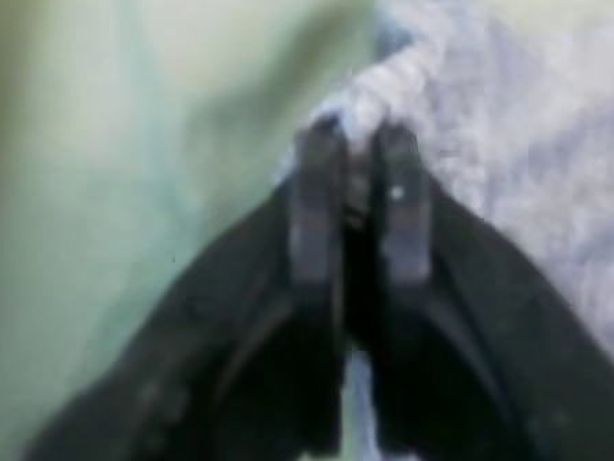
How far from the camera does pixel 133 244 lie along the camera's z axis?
0.205 metres

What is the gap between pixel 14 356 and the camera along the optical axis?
7.93 inches

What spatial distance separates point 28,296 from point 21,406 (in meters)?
0.028

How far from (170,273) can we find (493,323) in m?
0.137

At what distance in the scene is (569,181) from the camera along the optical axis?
0.664 ft

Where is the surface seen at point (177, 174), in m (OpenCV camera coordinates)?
(-0.035, -0.015, 0.208)

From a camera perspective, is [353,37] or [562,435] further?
[353,37]

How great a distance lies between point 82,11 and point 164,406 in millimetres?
173

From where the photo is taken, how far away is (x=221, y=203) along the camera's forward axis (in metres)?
0.211

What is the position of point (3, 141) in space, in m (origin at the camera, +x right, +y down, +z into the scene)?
(-0.082, -0.024, 0.211)

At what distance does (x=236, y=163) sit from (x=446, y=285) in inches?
5.11

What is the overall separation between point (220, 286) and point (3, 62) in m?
0.155

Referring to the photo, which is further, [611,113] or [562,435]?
[611,113]

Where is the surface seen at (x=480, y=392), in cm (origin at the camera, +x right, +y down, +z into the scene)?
(1.8, 1.6, 7.4)

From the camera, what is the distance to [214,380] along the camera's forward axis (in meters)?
0.078

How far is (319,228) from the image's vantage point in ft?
0.294

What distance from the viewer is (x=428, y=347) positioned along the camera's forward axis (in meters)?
0.086

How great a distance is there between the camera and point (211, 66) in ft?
0.702

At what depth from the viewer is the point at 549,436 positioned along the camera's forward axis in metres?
0.063
